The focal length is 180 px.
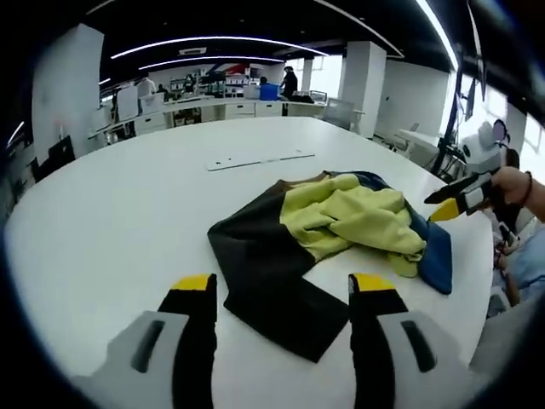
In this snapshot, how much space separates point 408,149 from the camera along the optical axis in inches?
73.59

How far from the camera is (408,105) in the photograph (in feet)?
10.764

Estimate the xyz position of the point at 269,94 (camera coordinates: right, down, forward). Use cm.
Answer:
(-16.1, -150.3, 220.6)

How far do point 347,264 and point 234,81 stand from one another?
6132 millimetres

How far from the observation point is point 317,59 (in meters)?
4.672

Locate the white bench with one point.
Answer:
(111, 213)

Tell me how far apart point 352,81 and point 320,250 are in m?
4.695

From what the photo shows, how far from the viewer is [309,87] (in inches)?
210.93

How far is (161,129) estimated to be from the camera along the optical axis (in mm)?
1566

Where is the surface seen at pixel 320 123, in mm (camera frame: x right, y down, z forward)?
(220, -430, 921)

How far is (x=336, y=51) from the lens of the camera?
3.926 meters

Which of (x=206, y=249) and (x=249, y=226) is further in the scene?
(x=249, y=226)

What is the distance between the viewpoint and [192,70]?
14.548 ft

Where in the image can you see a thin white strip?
(260,159)

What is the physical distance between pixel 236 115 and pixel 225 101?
284 mm

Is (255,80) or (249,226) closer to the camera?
(249,226)

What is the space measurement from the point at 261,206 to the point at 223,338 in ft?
0.583

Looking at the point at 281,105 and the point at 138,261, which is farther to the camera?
the point at 281,105

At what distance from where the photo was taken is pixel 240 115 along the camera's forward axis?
203.2 centimetres

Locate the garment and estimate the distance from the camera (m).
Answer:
[324, 247], 0.204 m
